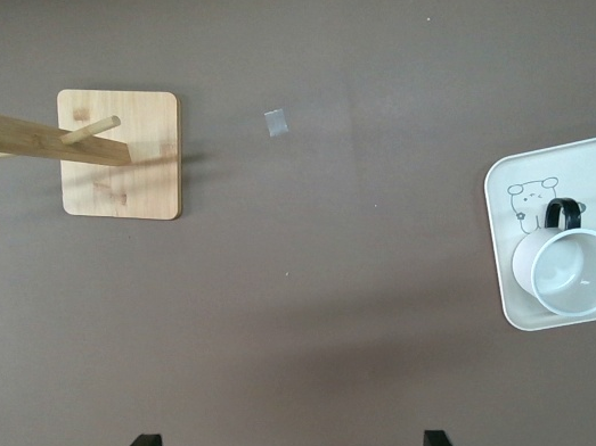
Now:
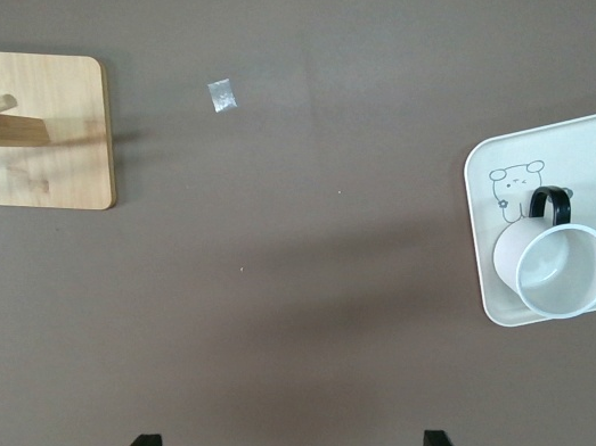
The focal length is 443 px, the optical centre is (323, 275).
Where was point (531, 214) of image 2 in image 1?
[546, 224]
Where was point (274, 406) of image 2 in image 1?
[310, 401]
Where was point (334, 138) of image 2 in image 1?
[370, 158]
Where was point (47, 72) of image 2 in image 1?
[133, 105]
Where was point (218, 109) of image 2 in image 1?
[272, 134]
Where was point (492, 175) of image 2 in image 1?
[510, 190]
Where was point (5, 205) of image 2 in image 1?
[89, 214]
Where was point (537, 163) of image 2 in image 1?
[551, 179]
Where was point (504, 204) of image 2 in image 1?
[521, 216]
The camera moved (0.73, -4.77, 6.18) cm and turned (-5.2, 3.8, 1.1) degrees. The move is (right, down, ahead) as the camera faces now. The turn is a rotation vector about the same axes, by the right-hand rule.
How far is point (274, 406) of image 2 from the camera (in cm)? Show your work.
Same point in image 1: (310, 401)
Lens distortion: small
Corrected for the turn = (310, 401) rotated by (5.2, -3.8, -1.1) degrees = (283, 359)
Parallax in y = 359 - 406 = -47 px
Pixels from centre = 359 - 275 = 84 px
Depth = (focal length * move down - pixels from centre * move ahead) / parallax = (443 * (-4.77) - 84 * 6.18) / (-47) = (-2113.11 - 519.12) / (-47) = -2632.23 / (-47) = 56.0 cm
